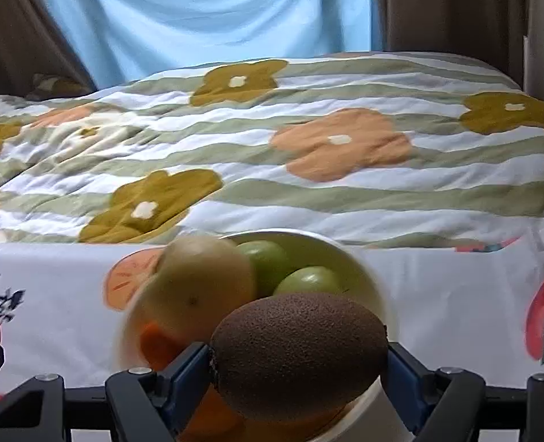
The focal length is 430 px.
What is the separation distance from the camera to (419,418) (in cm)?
9.2

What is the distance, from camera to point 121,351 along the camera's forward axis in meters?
0.29

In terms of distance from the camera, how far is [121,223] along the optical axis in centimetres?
81.4

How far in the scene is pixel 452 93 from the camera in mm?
976

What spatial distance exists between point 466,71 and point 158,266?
1121 millimetres

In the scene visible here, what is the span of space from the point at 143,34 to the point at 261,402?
68.65 inches

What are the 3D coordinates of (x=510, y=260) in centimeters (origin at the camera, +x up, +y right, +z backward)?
(-3.1, 19.8, -31.4)

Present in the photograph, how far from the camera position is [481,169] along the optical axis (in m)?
0.71

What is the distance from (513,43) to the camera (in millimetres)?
1146

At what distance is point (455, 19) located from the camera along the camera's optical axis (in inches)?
47.88

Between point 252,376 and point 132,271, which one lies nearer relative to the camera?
point 252,376

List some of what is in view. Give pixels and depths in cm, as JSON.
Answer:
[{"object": "bowl", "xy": [372, 292], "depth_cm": 29.5}]

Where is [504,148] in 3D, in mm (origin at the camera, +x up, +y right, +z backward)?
(148, 449, -735)

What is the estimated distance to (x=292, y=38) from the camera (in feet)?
5.00

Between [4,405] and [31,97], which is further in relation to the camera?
[31,97]

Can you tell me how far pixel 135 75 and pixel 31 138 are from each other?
25.57 inches

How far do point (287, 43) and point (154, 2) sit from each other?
555 millimetres

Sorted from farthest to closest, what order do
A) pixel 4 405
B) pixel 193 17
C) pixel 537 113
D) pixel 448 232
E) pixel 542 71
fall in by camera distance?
pixel 193 17 > pixel 542 71 > pixel 537 113 > pixel 448 232 > pixel 4 405
